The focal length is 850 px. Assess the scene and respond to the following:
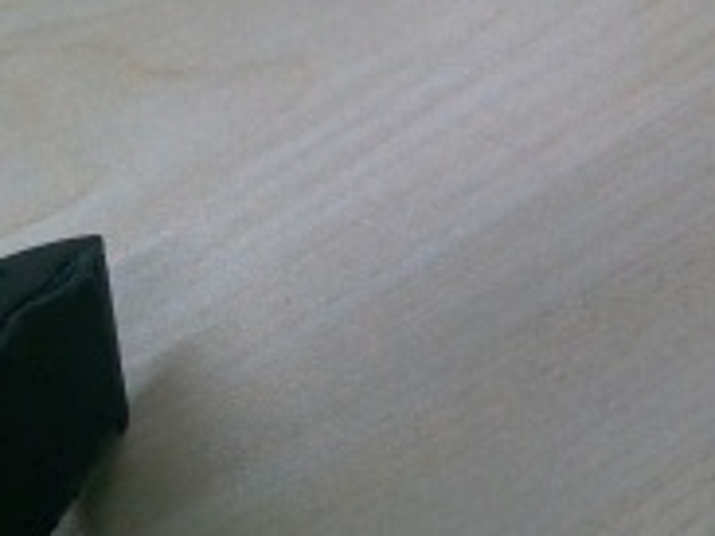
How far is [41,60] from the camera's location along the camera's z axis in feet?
0.411

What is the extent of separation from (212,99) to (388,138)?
0.025m

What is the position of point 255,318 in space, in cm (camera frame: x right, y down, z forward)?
(-1.2, 0.6, 10.6)

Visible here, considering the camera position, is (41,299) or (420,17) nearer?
(41,299)

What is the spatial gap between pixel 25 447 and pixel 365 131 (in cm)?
5.9

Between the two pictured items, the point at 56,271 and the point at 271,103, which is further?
the point at 271,103

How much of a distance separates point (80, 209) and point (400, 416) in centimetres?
5.0

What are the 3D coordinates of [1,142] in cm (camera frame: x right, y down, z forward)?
(-4.8, -1.7, 12.0)

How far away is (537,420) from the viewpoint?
0.096 m

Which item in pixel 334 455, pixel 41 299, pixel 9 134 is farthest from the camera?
pixel 9 134

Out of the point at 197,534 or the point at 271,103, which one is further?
the point at 271,103

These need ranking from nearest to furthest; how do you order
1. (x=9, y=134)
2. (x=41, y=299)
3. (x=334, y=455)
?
(x=41, y=299) < (x=334, y=455) < (x=9, y=134)

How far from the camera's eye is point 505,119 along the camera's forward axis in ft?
0.370

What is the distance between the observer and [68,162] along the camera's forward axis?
0.118 meters

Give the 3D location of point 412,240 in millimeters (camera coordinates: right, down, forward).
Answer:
(7, -3, 107)

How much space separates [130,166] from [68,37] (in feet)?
0.082

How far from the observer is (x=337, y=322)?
104 millimetres

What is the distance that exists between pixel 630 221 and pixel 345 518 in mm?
50

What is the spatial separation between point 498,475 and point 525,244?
29 mm

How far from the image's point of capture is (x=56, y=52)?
0.126m

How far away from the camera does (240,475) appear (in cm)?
9.9

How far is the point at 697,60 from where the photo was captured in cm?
11.3

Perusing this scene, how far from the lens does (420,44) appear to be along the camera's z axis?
11.9 cm
